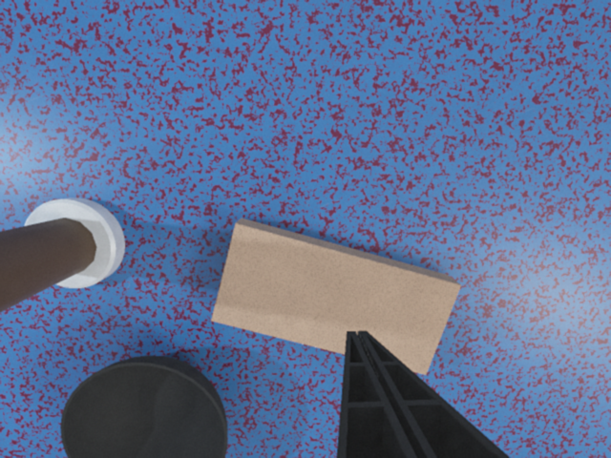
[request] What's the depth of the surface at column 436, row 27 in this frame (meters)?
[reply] Maybe 0.299 m.
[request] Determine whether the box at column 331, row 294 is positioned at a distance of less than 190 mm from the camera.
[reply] Nope.
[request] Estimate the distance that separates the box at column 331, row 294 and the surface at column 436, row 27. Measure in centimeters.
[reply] approx 27.0 cm
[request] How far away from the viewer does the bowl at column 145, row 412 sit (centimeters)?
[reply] About 36.6 cm.
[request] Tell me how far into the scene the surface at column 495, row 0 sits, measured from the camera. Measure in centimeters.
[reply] 29.6 cm or so.
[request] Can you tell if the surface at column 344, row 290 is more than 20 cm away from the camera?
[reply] Yep.
